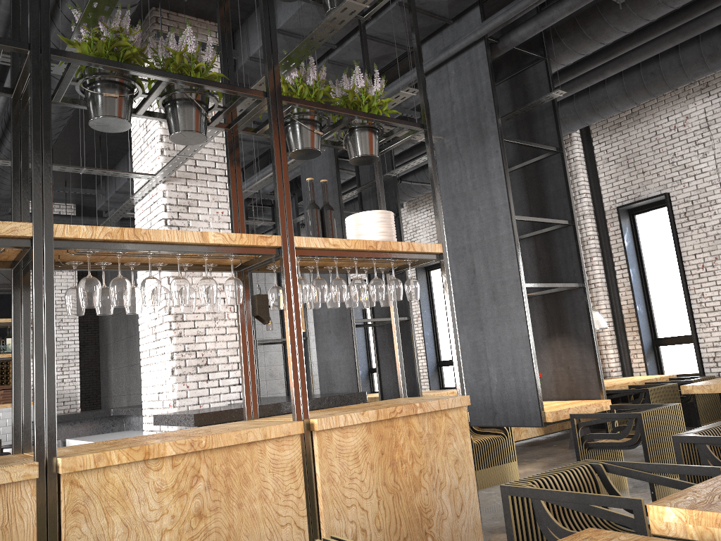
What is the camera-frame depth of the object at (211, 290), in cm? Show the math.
Opposite edges: (210, 264), (210, 310)
Real span across the line of sight ~ 26.6 cm
Span in pixels = 310 - 264 = 46 px
Focal length ~ 620 px
Depth = focal length * real span / span in pixels = 620 * 26.6 / 46 = 358.5 cm
